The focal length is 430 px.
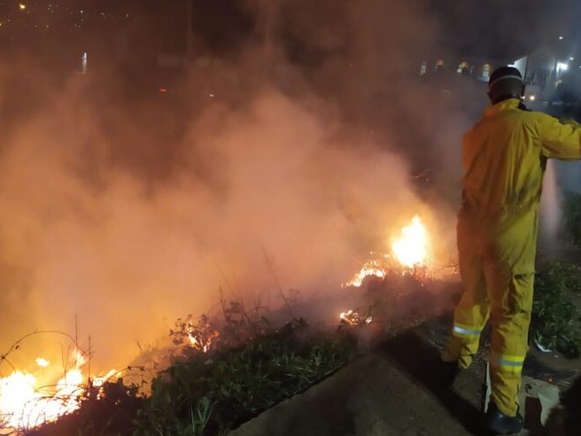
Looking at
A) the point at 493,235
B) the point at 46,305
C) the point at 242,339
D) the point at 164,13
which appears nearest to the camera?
the point at 493,235

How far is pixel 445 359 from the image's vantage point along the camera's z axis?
9.03 ft

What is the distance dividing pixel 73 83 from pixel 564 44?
8.78 meters

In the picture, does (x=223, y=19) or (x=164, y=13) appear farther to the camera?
(x=164, y=13)

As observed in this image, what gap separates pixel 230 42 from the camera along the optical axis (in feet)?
23.5

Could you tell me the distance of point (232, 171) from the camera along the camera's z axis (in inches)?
254

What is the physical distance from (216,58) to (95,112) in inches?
116

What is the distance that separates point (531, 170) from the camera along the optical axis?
86.5 inches

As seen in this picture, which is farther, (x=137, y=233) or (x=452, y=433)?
(x=137, y=233)

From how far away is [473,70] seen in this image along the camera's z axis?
7736 millimetres

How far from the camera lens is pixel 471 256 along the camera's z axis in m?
2.44

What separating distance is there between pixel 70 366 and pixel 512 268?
6.31m

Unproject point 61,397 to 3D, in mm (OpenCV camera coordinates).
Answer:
(-1515, 1186, 2858)

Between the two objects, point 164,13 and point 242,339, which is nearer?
point 242,339

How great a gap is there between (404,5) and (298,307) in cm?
469

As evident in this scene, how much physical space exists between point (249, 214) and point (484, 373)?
13.6ft

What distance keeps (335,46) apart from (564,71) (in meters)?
6.52

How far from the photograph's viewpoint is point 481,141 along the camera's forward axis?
2.36 m

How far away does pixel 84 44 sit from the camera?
35.5 ft

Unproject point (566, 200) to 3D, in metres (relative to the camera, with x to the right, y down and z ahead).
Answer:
(3.61, -0.23, 5.72)

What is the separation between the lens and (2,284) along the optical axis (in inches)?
328

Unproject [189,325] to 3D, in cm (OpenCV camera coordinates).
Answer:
(-91, 97, 390)

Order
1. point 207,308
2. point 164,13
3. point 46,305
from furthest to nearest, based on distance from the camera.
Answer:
point 164,13, point 46,305, point 207,308
